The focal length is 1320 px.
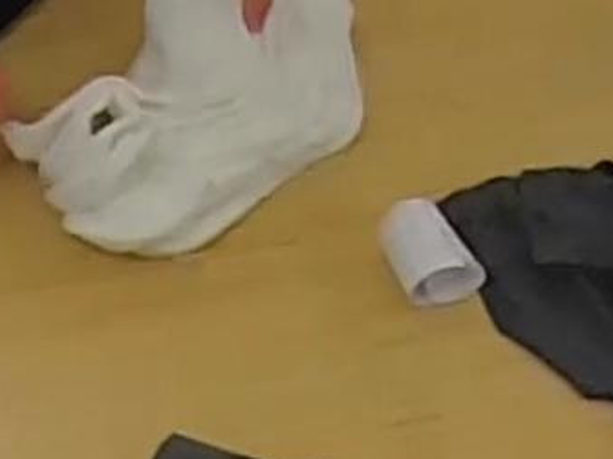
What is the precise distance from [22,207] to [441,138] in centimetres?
30.2

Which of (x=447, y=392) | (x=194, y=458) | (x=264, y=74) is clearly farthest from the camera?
(x=264, y=74)

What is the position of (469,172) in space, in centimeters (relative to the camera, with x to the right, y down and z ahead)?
(11.2, -3.9, 92.9)

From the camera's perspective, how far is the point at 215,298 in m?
0.847

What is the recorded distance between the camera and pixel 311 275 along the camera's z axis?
0.868m

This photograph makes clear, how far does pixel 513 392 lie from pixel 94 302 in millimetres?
266

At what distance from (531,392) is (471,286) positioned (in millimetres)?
83

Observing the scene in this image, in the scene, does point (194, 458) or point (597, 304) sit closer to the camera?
point (194, 458)

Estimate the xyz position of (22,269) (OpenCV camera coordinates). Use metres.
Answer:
(-0.185, 0.026, 0.846)

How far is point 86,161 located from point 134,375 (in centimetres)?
14.7

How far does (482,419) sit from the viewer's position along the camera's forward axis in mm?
785

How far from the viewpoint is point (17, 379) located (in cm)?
79.3

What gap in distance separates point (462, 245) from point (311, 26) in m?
0.189

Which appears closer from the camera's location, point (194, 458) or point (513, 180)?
point (194, 458)

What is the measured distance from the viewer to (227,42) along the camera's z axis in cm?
91.0

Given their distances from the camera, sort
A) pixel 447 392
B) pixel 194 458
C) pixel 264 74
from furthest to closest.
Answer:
pixel 264 74 → pixel 447 392 → pixel 194 458

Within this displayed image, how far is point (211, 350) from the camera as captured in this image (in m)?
0.818

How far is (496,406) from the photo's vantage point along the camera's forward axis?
0.789 m

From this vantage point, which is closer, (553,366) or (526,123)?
(553,366)

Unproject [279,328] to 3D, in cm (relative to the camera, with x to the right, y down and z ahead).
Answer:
(-1.7, 6.3, 83.4)

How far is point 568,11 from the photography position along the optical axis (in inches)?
42.15

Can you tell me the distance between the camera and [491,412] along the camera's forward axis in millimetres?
787

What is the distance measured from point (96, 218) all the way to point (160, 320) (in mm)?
81
